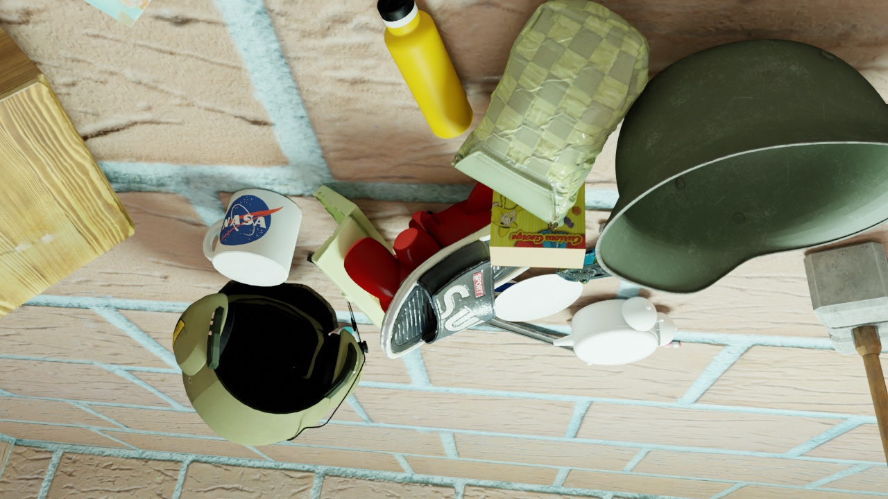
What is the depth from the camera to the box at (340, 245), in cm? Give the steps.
Edge pixels: (320, 186), (380, 327)
True size across the view ≈ 19.3 cm
Size in pixels = √((380 - 320)² + (327 - 186)²) = 153 px
Focal length ≈ 640 px
Distance from the camera = focal length × true size / size in pixels = 640 × 19.3 / 153 = 80.7 cm
